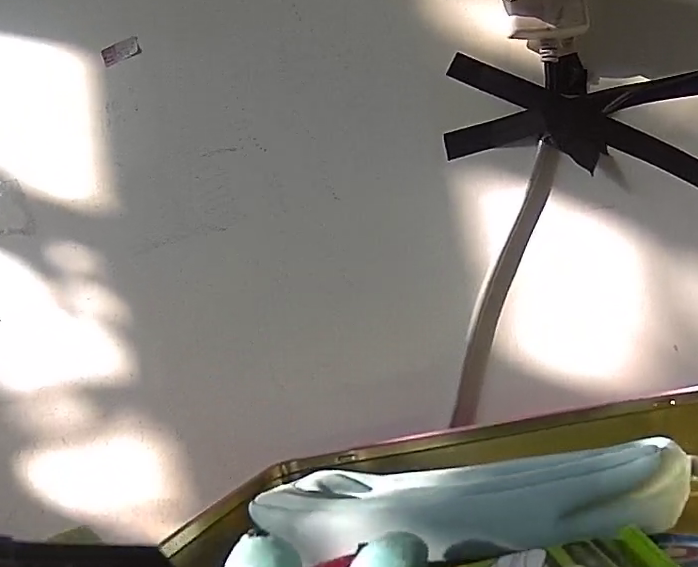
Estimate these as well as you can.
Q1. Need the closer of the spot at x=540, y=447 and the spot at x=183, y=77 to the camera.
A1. The spot at x=540, y=447.

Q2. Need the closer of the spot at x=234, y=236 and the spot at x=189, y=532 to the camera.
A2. The spot at x=189, y=532.

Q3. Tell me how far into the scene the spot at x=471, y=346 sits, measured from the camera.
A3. ~49.6 cm.

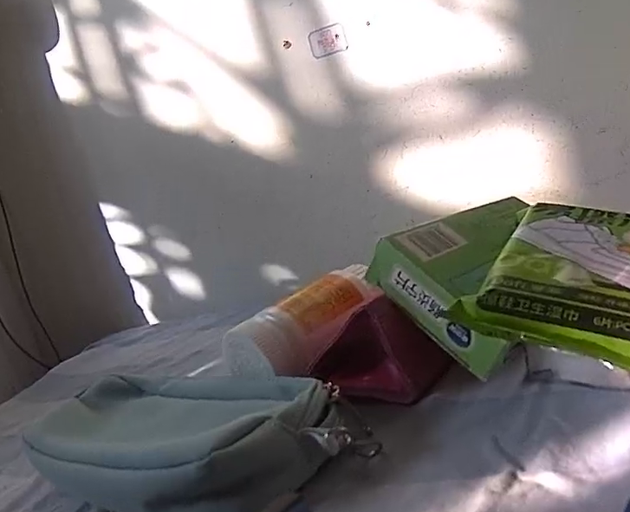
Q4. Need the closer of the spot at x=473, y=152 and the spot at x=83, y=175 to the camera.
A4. The spot at x=473, y=152.

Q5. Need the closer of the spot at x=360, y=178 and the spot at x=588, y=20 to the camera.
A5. The spot at x=588, y=20.

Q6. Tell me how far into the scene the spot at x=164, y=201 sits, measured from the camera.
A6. ~66.1 cm.

